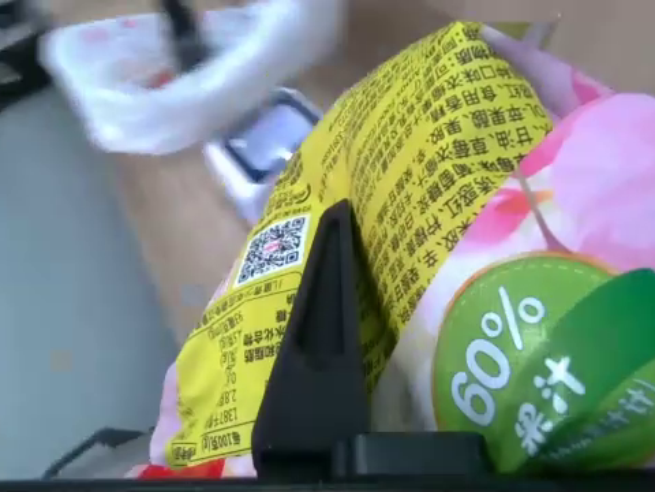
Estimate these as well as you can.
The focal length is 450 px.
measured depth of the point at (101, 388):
1.14m
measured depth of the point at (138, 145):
0.50m
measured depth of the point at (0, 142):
1.77m
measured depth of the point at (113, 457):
0.91m
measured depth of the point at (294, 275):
0.12m
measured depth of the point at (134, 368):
1.16m
